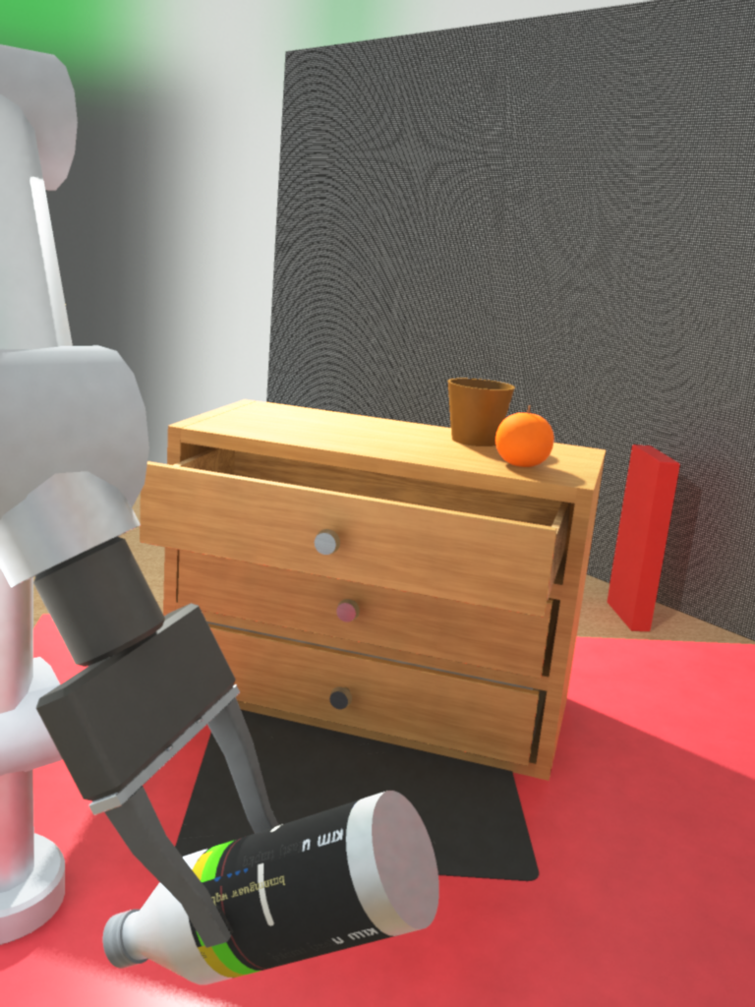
(1) Report the depth value at the cup at pixel <478, 409>. Roughly is fine.
Solution: 4 feet
(2) Guess how far the spot at pixel <552, 496> is from the lens. Roughly is fine.
Solution: 3 feet
(3) What's the camera's distance to the spot at pixel <596, 188>? Roughly is fine.
Solution: 14 feet
